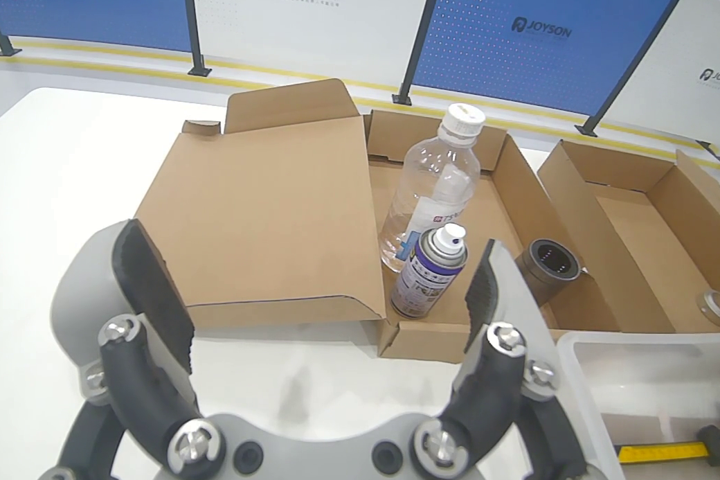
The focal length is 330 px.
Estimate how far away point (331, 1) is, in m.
1.98
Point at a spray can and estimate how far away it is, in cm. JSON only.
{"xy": [432, 273], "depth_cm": 27.5}
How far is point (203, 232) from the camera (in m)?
0.35
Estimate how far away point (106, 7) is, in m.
2.08
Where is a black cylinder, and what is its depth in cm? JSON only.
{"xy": [549, 262], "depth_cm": 32.4}
